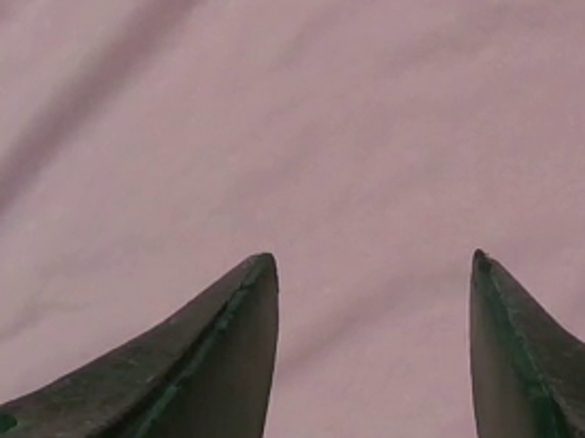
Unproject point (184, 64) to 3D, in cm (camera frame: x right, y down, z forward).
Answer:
(-4.3, -6.3, 34.6)

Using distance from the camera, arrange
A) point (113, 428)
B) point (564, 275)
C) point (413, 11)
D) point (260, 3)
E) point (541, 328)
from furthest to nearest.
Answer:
point (260, 3) > point (413, 11) > point (564, 275) > point (541, 328) > point (113, 428)

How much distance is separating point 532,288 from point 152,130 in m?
0.165

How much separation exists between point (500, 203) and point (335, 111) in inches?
2.87

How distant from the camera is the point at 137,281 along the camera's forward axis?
352mm

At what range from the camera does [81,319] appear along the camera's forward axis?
1.185ft

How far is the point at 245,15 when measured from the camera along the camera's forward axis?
0.337m

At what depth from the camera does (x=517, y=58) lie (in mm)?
297

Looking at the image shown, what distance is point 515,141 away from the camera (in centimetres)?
29.6

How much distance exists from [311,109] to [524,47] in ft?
0.278

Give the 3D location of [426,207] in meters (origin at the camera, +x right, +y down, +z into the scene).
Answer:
(0.050, -0.004, 0.308)

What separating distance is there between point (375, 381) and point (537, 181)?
9.5 cm

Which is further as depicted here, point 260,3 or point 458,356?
point 260,3

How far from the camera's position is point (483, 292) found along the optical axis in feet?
0.402

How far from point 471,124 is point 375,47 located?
4.8cm

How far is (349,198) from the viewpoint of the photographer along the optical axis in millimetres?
319

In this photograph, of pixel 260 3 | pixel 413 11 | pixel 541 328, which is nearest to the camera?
pixel 541 328

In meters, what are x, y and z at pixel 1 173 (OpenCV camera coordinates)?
(-0.124, -0.020, 0.378)

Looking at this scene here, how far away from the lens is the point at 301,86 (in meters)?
0.327

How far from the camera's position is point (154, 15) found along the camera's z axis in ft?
1.155

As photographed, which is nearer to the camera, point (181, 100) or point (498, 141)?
point (498, 141)

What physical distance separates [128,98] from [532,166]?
0.168 m

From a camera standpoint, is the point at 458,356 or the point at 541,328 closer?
the point at 541,328
